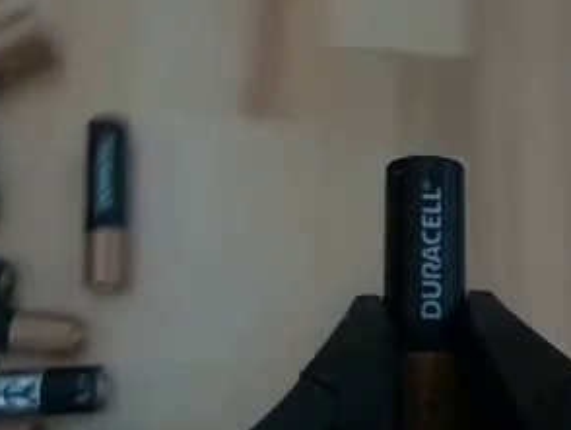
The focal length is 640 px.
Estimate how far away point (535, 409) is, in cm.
6.7
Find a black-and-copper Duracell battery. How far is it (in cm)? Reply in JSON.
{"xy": [426, 179], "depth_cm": 10.1}
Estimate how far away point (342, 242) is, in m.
0.165
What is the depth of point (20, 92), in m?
0.167
